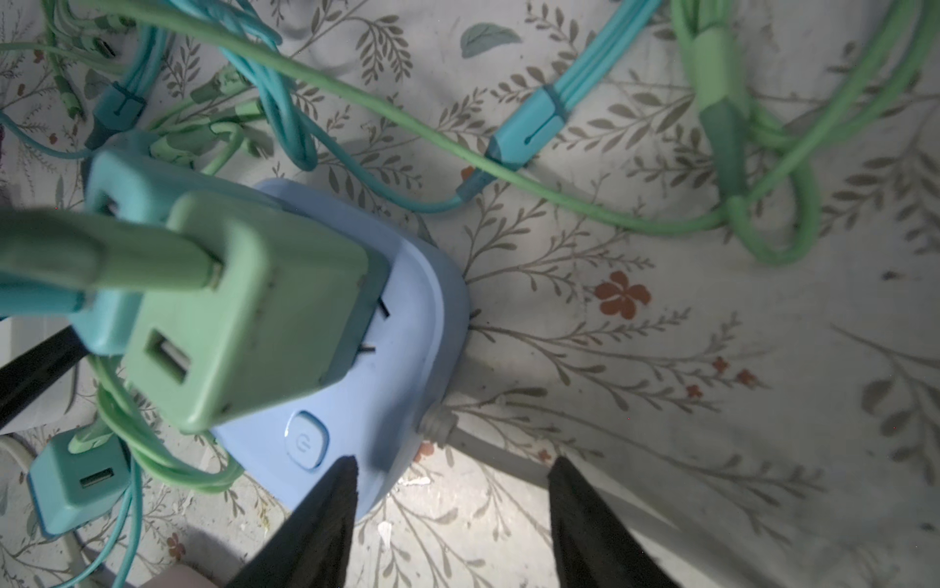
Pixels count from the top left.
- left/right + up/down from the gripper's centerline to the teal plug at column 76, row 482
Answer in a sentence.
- To point right at the teal plug at column 76, row 482, I need to shift 7.5 inches to the left and 2.8 inches down.
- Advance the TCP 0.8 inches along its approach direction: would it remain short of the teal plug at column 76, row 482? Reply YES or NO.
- YES
